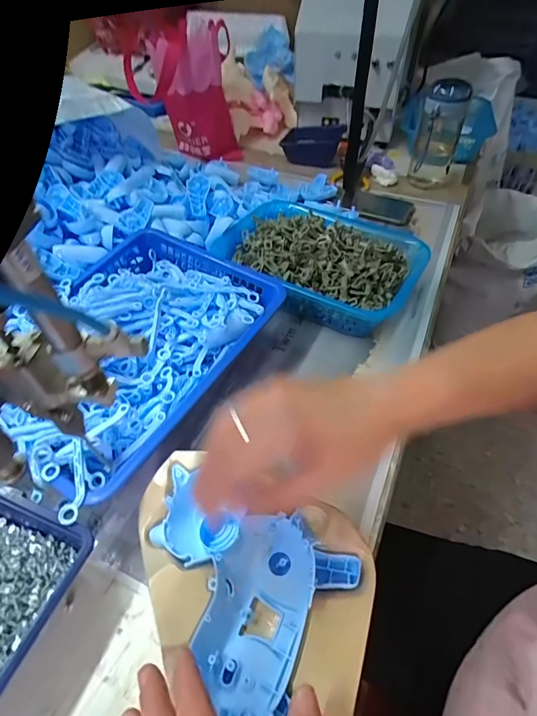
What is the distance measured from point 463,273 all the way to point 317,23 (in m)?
0.711

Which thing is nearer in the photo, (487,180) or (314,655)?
(314,655)

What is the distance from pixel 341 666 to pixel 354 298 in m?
0.360

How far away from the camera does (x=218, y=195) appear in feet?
2.020

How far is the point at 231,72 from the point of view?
0.985 meters

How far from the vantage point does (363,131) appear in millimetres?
900

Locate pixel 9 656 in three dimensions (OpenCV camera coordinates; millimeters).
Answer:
(-169, 194, 256)

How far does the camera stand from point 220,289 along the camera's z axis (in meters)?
0.450

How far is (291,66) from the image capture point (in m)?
0.970

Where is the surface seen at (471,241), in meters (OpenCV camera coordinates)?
(0.545, -0.311, 1.056)

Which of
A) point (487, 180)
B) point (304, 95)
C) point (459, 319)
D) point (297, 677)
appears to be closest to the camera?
point (297, 677)

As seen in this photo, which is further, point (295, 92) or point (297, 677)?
point (295, 92)

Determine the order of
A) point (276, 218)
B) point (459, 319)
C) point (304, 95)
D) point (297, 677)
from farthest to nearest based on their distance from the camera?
1. point (459, 319)
2. point (304, 95)
3. point (276, 218)
4. point (297, 677)

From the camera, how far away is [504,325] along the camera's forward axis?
304 millimetres

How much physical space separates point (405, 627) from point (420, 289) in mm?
400

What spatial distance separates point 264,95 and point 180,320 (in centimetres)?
80.4

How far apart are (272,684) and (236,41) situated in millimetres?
1349

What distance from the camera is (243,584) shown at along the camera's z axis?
0.281 m

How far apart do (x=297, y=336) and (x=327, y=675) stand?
33.1cm

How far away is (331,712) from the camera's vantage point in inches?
9.13

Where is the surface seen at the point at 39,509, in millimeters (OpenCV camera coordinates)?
(-167, 110, 288)

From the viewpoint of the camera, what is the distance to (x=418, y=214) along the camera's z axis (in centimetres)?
66.8

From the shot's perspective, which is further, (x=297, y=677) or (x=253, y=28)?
(x=253, y=28)
